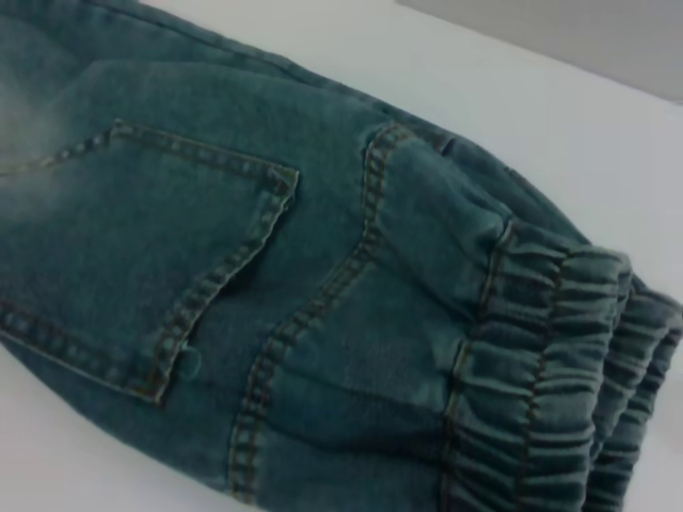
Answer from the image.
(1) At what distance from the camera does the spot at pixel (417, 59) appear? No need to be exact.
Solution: 33cm
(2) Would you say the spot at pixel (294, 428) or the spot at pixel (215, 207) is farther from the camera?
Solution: the spot at pixel (215, 207)
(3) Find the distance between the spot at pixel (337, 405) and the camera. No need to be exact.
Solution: 23cm
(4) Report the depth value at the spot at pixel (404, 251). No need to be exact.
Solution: 25cm
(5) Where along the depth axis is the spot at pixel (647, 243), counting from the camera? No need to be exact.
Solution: 27cm
